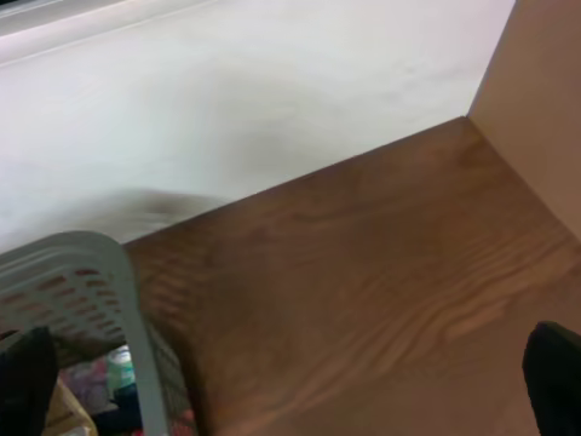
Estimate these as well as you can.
From the viewpoint of this photo, the surface at (535,258) is 59.8 centimeters away.
The actual distance between the surface at (535,258) and the surface at (380,300) is close to 24.9 centimeters.
The surface at (258,260) lies at roughly 64.3 centimeters from the camera.
Between the surface at (235,59) and the surface at (110,154), the distance is 20.6 centimeters.
